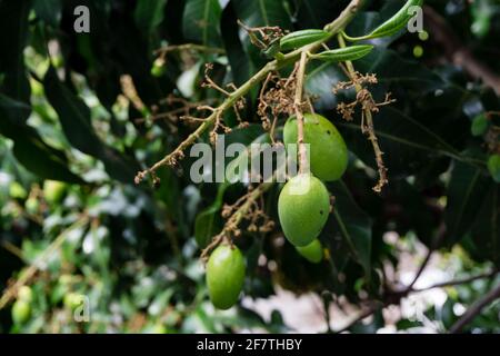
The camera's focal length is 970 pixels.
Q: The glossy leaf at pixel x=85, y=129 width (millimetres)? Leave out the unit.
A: 40
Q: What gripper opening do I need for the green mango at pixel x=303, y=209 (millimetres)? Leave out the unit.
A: 47
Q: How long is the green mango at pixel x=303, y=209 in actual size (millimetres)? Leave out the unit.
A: 67
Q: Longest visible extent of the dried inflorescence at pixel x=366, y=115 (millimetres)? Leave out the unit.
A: 114
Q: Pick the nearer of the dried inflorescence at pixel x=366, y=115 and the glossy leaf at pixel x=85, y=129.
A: dried inflorescence
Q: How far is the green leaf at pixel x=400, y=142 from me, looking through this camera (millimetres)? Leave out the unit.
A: 1202
